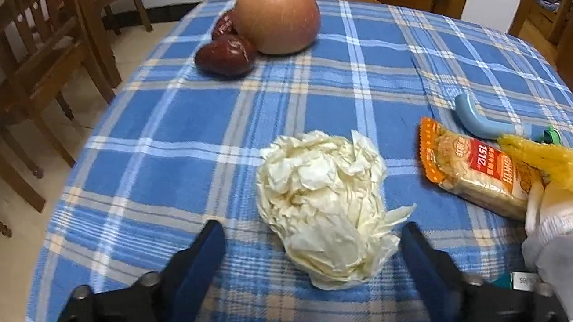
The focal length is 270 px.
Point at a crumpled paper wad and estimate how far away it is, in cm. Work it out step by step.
Position in the image: (331, 204)
Endpoints: (288, 135), (378, 273)
Span in pixels = sqrt((378 - 288)^2 + (273 - 135)^2) = 165 px
Actual span ≈ 6.6 cm
Depth = focal length * actual span / span in pixels = 270 * 6.6 / 165 = 10.8 cm
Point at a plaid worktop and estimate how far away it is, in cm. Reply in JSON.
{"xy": [326, 73], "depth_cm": 21.3}
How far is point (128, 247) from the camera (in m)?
0.116
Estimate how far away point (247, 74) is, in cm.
20.8
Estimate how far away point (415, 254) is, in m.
0.095
